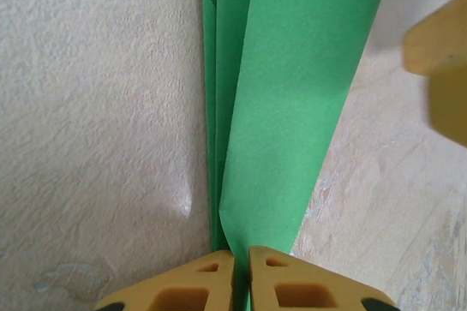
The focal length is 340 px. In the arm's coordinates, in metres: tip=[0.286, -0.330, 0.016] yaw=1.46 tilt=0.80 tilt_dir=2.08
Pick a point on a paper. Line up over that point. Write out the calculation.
Paper: at (291, 107)
Spot straight below the gripper: (230, 257)
Error right in the picture ≈ 0.012 m
Error up in the picture ≈ 0.044 m
Picture right, in the arm's axes = (cos(yaw), sin(yaw)) = (cos(1.46), sin(1.46)) = (0.111, 0.994)
Picture up, in the arm's axes = (-sin(yaw), cos(yaw)) = (-0.994, 0.111)
Move = error right × picture right + error up × picture up = 0.012 × (0.111, 0.994) + 0.044 × (-0.994, 0.111) = (-0.042, 0.017) m
New position = tip + move = (0.286, -0.330) + (-0.042, 0.017) = (0.244, -0.313) m
Length of the move = √((-0.042)² + 0.017²) = 0.045 m
Already lined up (within 0.02 m)? 0.045 ≥ 0.02, so no
